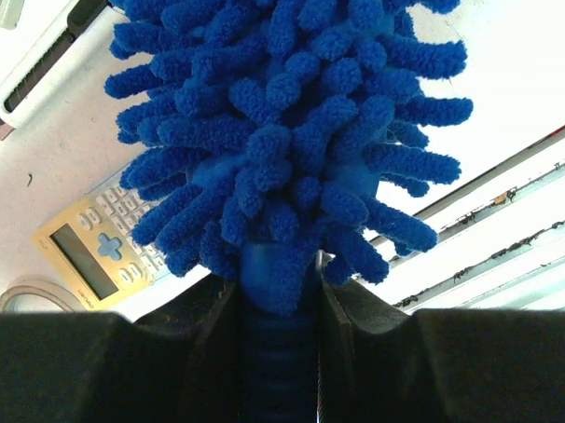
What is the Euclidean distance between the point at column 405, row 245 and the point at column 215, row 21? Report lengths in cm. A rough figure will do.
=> 8
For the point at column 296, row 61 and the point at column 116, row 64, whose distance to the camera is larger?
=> point at column 116, row 64
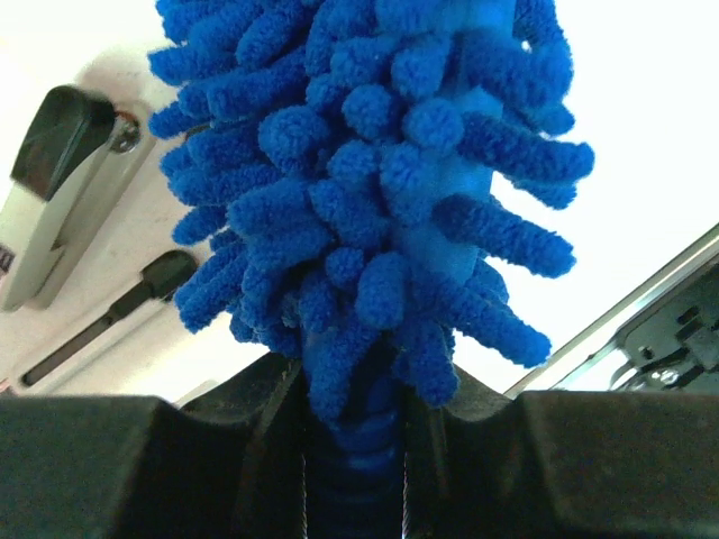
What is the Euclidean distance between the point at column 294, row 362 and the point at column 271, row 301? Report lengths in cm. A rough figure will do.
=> 2
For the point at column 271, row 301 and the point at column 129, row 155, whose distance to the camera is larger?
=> point at column 129, row 155
